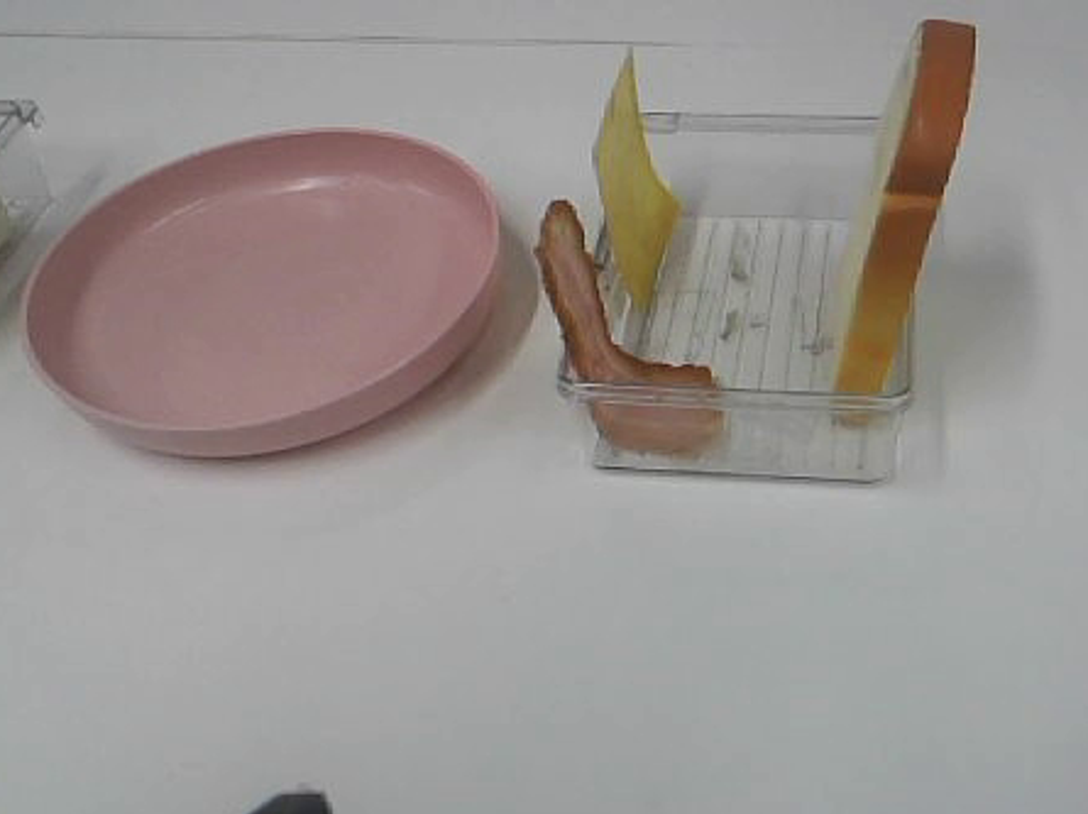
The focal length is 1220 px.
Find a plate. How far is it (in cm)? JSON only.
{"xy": [262, 294], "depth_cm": 56.3}
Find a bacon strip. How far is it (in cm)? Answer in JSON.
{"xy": [666, 429], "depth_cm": 46.7}
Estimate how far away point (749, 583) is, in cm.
44.9
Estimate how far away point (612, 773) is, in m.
0.40
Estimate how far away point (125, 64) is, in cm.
71.5
